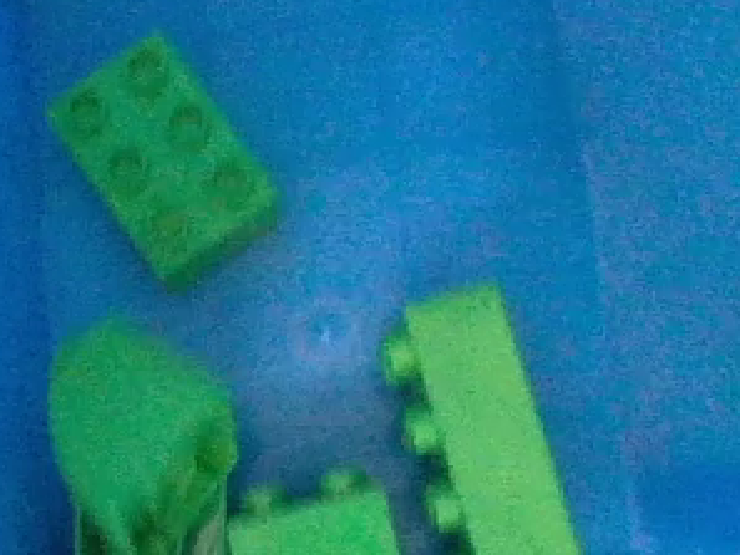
Operator: I want to know how far the surface at 536,11 is from the camera. (in cm)
Robot: Looks like 24.3 cm.
Operator: Estimate depth: the surface at 437,6. (in cm)
Robot: 24.4 cm.
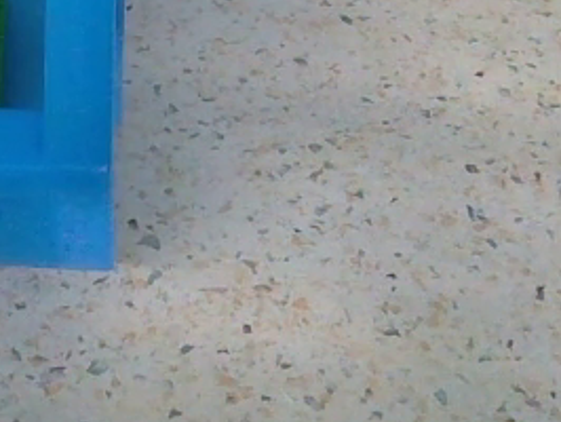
Operator: I want to know how far the surface at 441,180 is from the camera. (in cm)
Robot: Looks like 22.8 cm.
Operator: Estimate depth: the surface at 138,323. (in cm)
Robot: 18.8 cm.
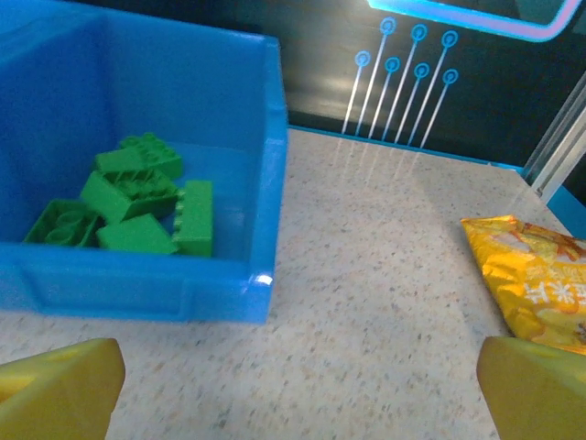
Operator: I want to know how far the surface at 139,272 is from the camera. (in cm)
Robot: Looks like 16.2 cm.
Operator: Estimate depth: the surface at 447,150. (in cm)
Robot: 49.0 cm.
